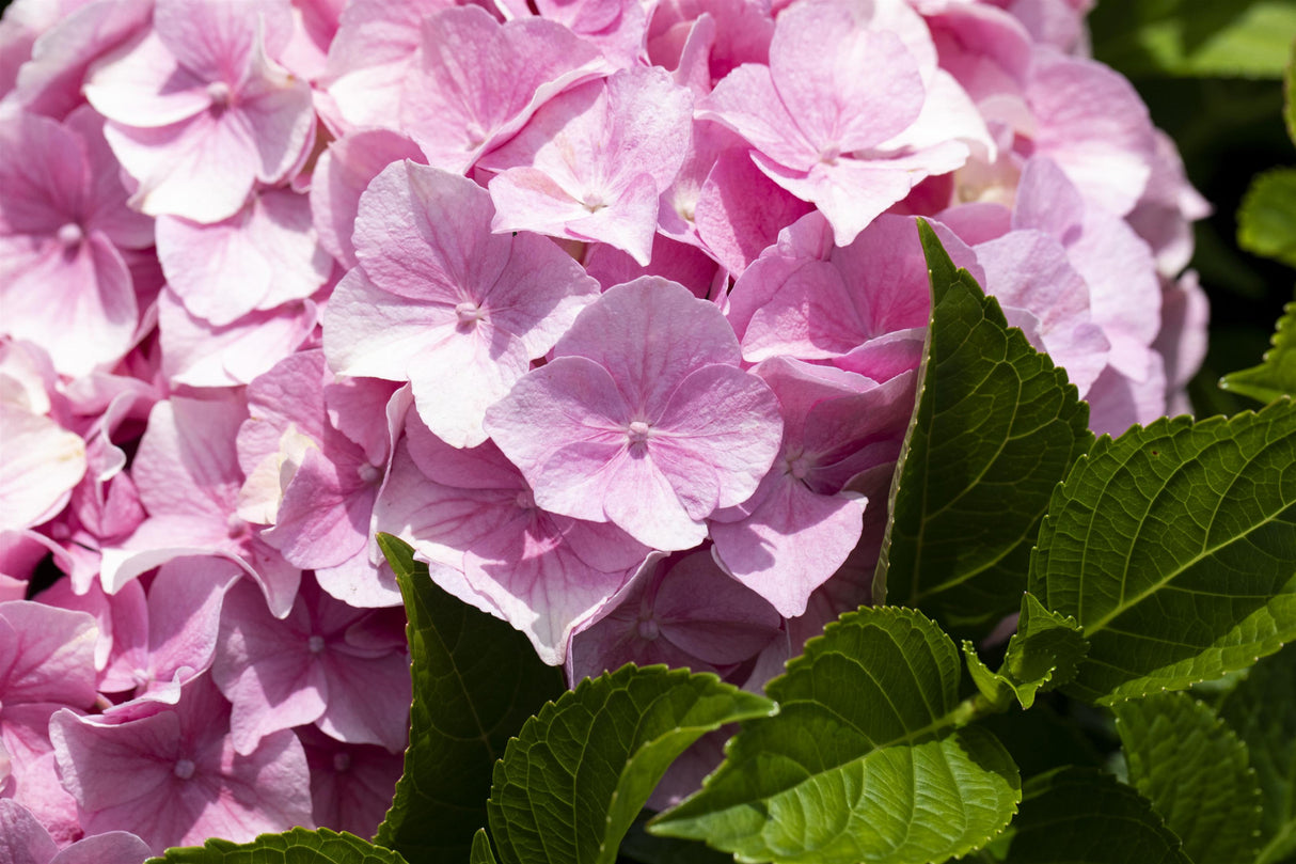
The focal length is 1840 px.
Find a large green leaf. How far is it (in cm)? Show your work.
Location: (975, 458)
Opposite edges: (959, 633), (991, 298)
Size in pixels = √((991 − 959)² + (633 − 298)²) = 337 px
True size ≈ 4.8 cm
Depth = focal length × true size ÷ size in pixels = 1840 × 4.8 ÷ 337 = 26.2 cm
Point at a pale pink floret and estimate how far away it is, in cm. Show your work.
Location: (642, 417)
Opposite edges: (491, 433), (776, 404)
Size in pixels = √((776 − 491)² + (433 − 404)²) = 286 px
True size ≈ 4.0 cm
Depth = focal length × true size ÷ size in pixels = 1840 × 4.0 ÷ 286 = 25.7 cm
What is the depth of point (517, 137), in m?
0.276
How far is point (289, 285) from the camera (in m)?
0.287
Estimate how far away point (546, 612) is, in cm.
25.9
